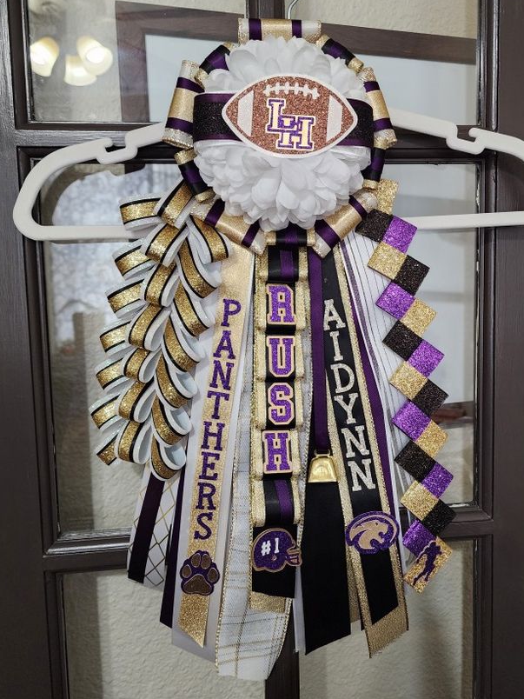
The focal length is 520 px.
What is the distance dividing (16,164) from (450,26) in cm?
50

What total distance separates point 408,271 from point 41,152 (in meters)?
0.39

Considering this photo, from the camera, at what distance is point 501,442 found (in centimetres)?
63

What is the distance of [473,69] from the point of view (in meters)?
0.58

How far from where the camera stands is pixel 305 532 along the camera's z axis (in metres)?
0.49

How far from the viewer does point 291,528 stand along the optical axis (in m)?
0.47

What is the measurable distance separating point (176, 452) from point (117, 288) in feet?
0.53

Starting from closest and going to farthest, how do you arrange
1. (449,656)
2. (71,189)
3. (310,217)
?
(310,217) < (71,189) < (449,656)

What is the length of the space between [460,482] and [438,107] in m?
0.45

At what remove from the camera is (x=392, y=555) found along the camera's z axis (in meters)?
0.50

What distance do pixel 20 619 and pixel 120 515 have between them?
140mm

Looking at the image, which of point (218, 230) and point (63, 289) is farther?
point (63, 289)

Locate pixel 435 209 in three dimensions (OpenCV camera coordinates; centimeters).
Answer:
(20, -16, 60)

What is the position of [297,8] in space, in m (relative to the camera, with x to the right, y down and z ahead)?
(0.04, -0.38, 0.56)

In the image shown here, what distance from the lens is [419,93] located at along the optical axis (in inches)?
22.5

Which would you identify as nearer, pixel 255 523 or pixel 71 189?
pixel 255 523

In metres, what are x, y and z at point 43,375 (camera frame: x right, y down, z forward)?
(-0.23, 0.03, 0.57)

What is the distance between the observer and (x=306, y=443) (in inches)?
18.7

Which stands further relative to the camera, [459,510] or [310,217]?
[459,510]

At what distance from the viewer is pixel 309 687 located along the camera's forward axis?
2.25 ft

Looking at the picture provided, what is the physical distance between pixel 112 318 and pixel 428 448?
363mm

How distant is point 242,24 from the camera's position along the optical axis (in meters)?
0.43

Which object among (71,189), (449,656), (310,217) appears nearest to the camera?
(310,217)
